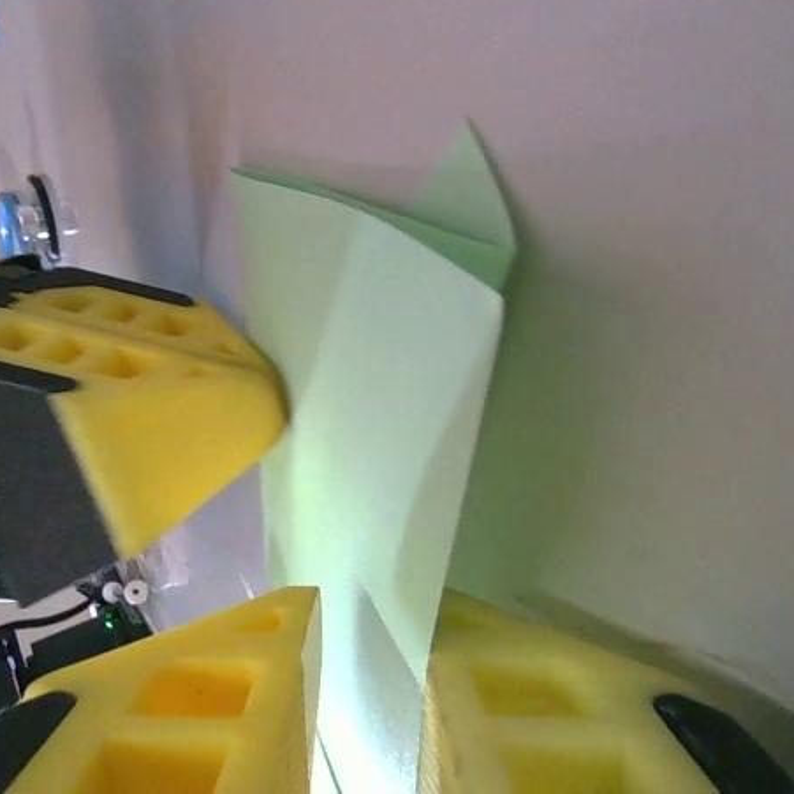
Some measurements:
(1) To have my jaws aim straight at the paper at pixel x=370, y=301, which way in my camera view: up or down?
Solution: up
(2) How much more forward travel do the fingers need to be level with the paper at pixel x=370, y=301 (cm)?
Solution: 2.5
